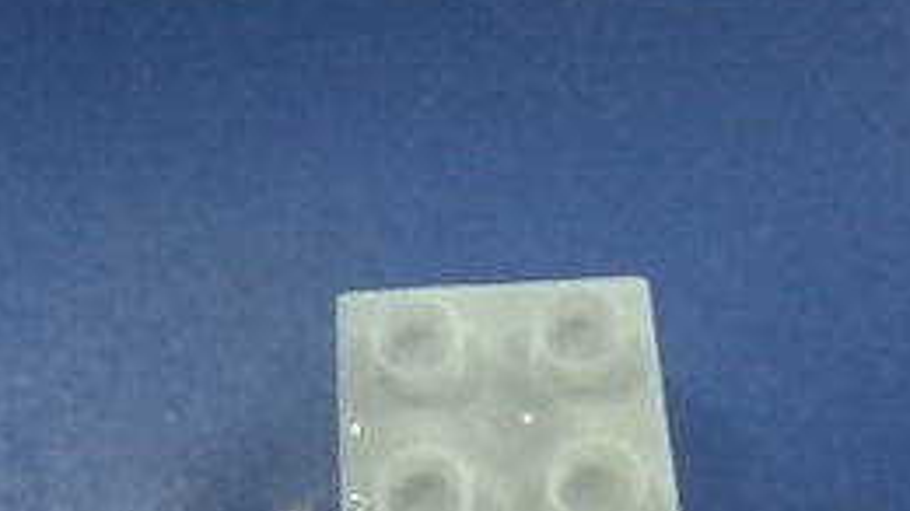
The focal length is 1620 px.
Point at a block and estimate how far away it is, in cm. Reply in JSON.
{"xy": [505, 449], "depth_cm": 15.5}
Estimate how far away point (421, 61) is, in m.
0.206
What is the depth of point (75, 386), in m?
0.183
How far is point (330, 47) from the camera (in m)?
0.208
